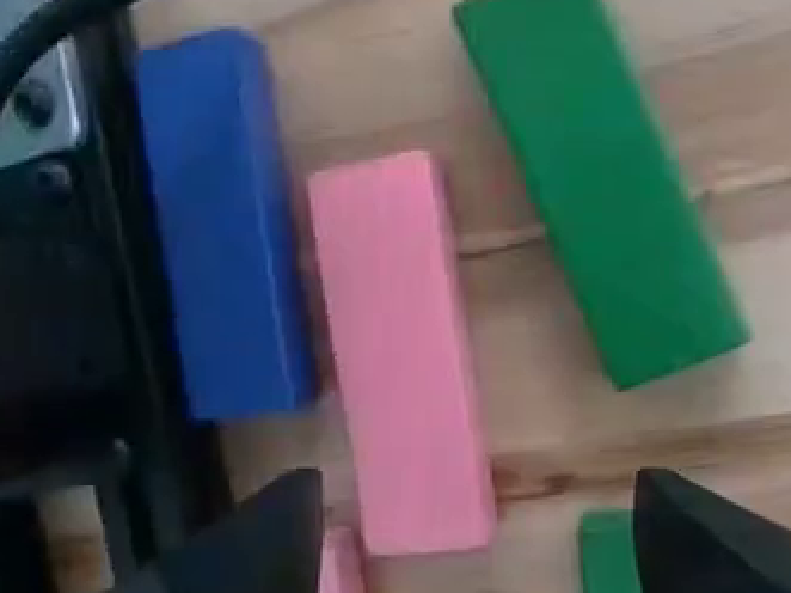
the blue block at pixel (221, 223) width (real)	3 cm
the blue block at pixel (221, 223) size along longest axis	8 cm
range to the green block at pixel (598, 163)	15 cm
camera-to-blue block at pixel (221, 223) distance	16 cm
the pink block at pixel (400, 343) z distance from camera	16 cm
